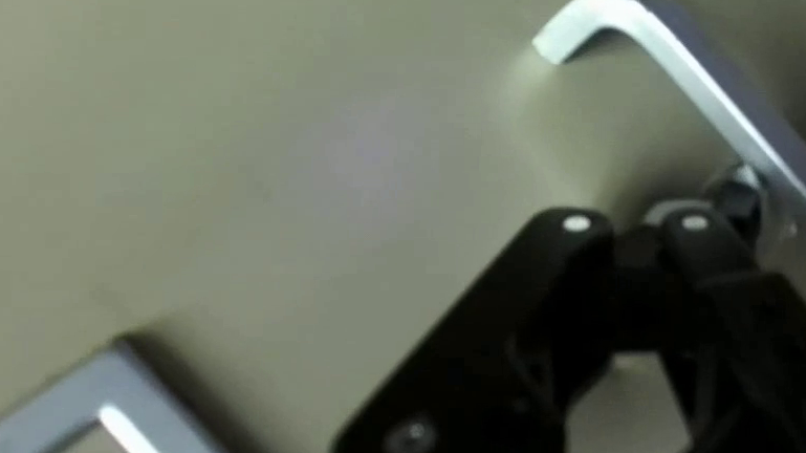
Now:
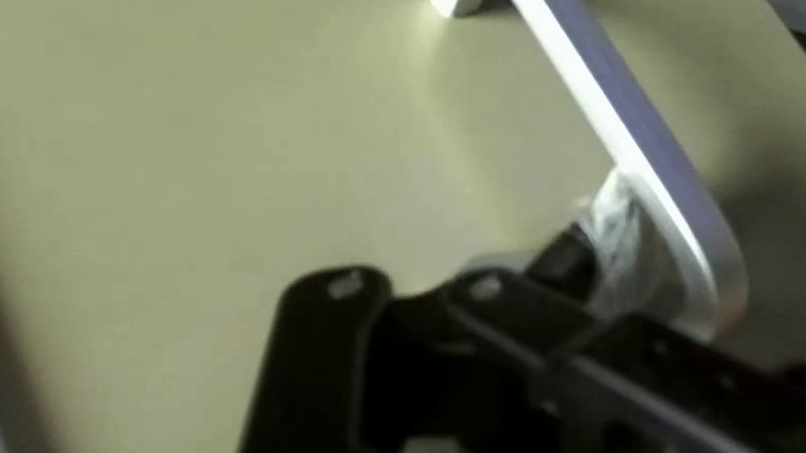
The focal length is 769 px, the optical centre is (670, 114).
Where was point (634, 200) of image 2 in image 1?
moved
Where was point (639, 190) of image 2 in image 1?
moved
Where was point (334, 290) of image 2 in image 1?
on the gripper
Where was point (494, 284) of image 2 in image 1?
on the gripper
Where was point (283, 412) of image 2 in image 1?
on the gripper
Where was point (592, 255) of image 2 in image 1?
on the gripper
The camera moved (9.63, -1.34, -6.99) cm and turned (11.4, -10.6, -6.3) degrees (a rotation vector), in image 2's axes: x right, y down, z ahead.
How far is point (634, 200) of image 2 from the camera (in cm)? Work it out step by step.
In image 1: it moved, so can't triangulate
Depth: about 13.3 cm
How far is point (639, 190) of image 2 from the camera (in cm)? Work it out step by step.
In image 1: it moved, so can't triangulate
Depth: about 12.9 cm
